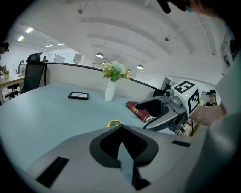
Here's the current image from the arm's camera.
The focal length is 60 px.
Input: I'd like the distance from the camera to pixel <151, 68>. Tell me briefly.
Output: It's 394.0 cm away.
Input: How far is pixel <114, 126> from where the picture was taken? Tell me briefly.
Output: I'd say 9.5 cm.
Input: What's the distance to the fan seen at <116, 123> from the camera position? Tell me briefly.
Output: I'd estimate 22.0 cm.
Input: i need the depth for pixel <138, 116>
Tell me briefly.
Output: It's 38.8 cm away.
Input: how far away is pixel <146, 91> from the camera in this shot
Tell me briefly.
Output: 80.8 cm from the camera.
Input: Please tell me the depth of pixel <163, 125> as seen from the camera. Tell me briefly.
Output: The camera is 10.4 cm from pixel <163, 125>.
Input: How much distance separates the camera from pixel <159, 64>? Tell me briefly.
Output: The camera is 328.8 cm from pixel <159, 64>.
